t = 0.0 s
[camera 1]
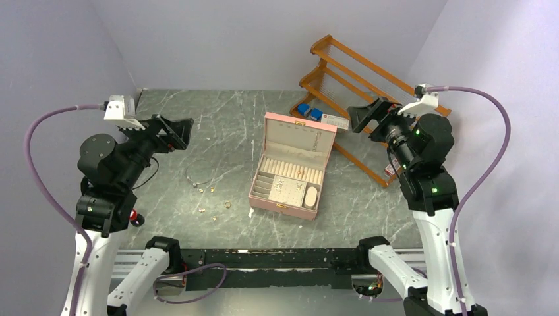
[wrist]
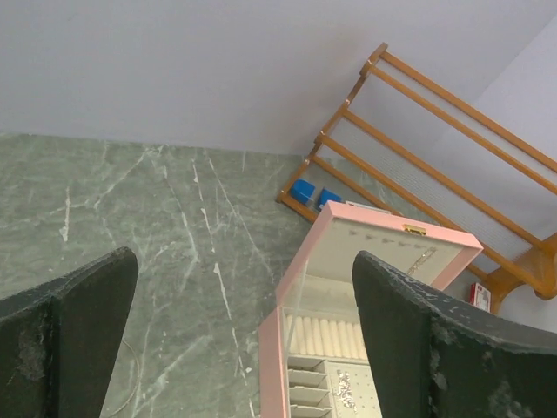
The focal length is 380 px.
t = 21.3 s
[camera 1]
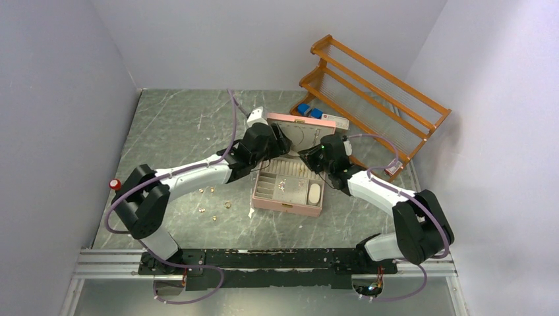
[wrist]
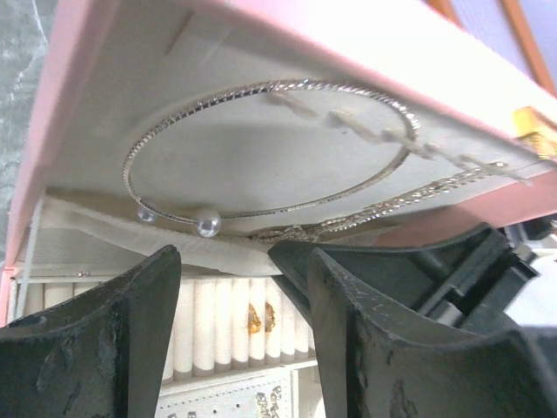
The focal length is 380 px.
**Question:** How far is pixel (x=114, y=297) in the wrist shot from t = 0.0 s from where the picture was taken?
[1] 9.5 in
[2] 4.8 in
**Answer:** [2]

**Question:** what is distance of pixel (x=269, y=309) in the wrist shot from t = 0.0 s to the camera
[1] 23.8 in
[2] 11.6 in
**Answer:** [1]

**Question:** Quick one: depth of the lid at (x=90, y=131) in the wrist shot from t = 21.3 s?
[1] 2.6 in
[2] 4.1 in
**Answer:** [2]

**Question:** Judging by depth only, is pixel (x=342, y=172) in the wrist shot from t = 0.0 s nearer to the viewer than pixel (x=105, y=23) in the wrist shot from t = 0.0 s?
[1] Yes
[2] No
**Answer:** [2]

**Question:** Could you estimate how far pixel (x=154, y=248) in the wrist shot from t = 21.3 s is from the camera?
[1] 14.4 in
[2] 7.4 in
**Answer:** [2]

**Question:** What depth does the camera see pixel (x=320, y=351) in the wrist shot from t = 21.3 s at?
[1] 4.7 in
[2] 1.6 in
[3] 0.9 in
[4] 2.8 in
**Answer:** [1]

